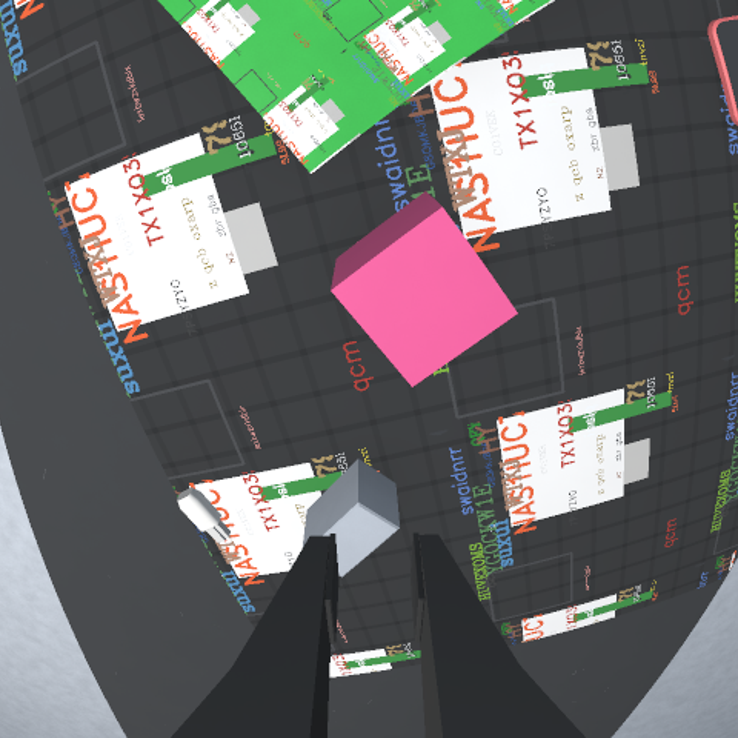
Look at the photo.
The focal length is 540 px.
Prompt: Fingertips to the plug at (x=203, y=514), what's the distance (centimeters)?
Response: 28.5 centimeters

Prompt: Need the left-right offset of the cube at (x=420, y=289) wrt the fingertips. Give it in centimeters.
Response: Right: 2.2 centimeters

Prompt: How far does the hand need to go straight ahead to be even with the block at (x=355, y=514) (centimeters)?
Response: 16.2 centimeters

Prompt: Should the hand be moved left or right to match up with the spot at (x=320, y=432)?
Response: Left

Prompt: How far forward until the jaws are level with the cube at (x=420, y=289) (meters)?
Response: 0.156 meters

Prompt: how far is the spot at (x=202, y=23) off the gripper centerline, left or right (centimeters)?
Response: Left: 8.0 centimeters

